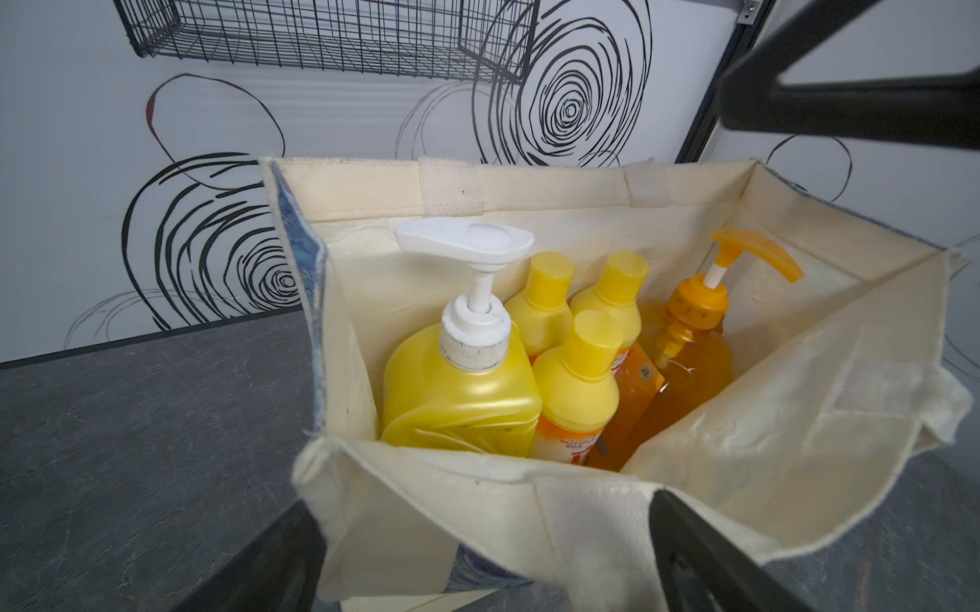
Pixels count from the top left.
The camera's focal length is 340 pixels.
Input: At what distance from the camera does the small yellow bottle @ (539,311) appear? Give it in centimeters.
Output: 22.5 centimetres
Input: At what distance from the camera does the orange pump bottle @ (682,340) appear? Give it in centimeters.
Output: 26.0 centimetres
Input: At what distance from the camera does the cream shopping bag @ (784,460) appear? Give it in centimeters.
Output: 15.1 centimetres
Input: At what distance from the camera does the yellow white-pump bottle @ (461,387) appear? Give it in centimeters.
Output: 16.8 centimetres
Input: what's the side-to-side gap from the fingers to the yellow white-pump bottle @ (461,387)
Give it in centimeters.
Output: left by 1.3 centimetres
